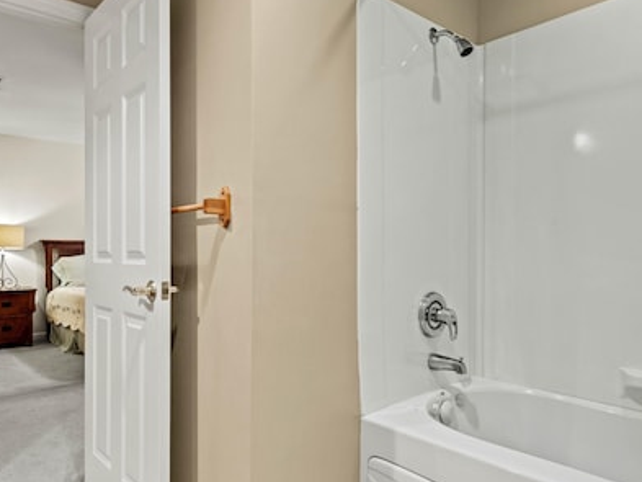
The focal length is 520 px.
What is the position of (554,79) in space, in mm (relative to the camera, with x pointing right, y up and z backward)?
(953, 666, -2266)

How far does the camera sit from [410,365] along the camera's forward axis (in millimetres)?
2085

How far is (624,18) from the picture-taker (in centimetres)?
208

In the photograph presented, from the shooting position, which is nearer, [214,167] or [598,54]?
[214,167]

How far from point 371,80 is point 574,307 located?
1.22 m

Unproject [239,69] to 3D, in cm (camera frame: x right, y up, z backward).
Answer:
(-25, 53, -160)

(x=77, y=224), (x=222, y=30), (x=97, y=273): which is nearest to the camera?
(x=222, y=30)

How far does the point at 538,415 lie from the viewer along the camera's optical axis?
86.7 inches

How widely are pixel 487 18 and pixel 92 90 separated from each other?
1805mm

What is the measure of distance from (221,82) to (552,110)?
4.62 feet

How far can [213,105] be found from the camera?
172 centimetres

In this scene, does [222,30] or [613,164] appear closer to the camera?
[222,30]

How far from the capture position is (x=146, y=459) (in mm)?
1706

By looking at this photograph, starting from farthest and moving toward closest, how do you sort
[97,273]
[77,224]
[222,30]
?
[77,224] → [97,273] → [222,30]

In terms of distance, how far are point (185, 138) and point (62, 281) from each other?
4892 millimetres

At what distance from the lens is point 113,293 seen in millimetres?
1945

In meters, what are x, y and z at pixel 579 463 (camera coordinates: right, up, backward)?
(0.96, -0.83, -2.05)

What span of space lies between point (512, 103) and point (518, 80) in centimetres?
10

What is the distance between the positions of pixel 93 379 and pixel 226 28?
59.2 inches

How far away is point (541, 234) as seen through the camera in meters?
2.30

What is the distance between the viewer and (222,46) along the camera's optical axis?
5.48ft

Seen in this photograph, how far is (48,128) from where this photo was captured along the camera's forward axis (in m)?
5.51

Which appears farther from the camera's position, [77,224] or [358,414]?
[77,224]
